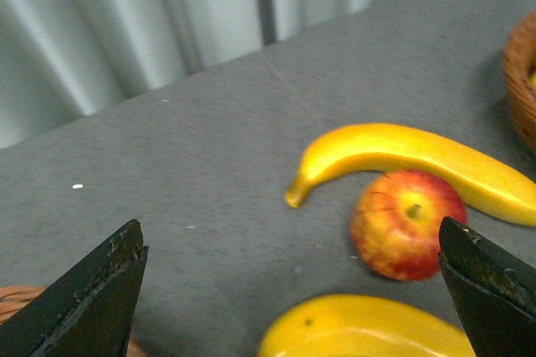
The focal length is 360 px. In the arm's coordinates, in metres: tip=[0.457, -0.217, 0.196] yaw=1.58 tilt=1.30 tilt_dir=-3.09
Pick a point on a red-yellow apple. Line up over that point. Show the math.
Red-yellow apple: pixel (403, 208)
Spot straight below the gripper: below the image
Error right in the image ≈ 0.073 m
Error up in the image ≈ 0.071 m
Image right, in the arm's axes = (cos(yaw), sin(yaw)) = (cos(1.58), sin(1.58)) = (-0.009, 1.000)
Image up, in the arm's axes = (-sin(yaw), cos(yaw)) = (-1.000, -0.009)
Move = error right · image right + error up · image up = 0.073 · (-0.009, 1.000) + 0.071 · (-1.000, -0.009) = (-0.072, 0.072) m
New position = tip + move = (0.457, -0.217) + (-0.072, 0.072) = (0.385, -0.145) m
Length of the move = √((-0.072)² + 0.072²) = 0.102 m
Lined up to begin with (within 0.02 m)? 0.102 ≥ 0.02, so no
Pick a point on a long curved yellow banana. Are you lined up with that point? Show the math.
Long curved yellow banana: pixel (489, 186)
Spot straight below the gripper: below the image
Error right in the image ≈ 0.149 m
Error up in the image ≈ 0.105 m
Image right, in the arm's axes = (cos(yaw), sin(yaw)) = (cos(1.58), sin(1.58)) = (-0.009, 1.000)
Image up, in the arm's axes = (-sin(yaw), cos(yaw)) = (-1.000, -0.009)
Move = error right · image right + error up · image up = 0.149 · (-0.009, 1.000) + 0.105 · (-1.000, -0.009) = (-0.106, 0.148) m
New position = tip + move = (0.457, -0.217) + (-0.106, 0.148) = (0.351, -0.069) m
Length of the move = √((-0.106)² + 0.148²) = 0.182 m
Lined up (within 0.02 m)? 0.182 ≥ 0.02, so no
